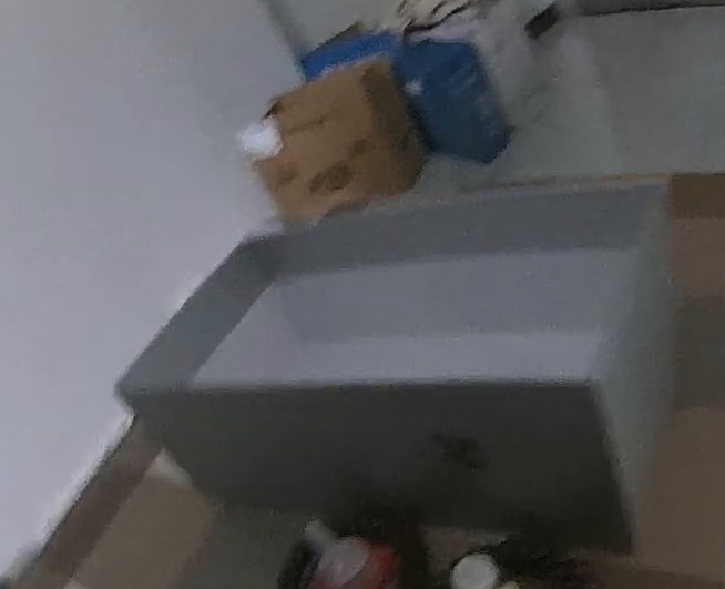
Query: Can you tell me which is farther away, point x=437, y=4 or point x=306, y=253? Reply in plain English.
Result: Point x=437, y=4 is more distant.
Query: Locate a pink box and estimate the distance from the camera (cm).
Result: No pink box in view, so I can't say.
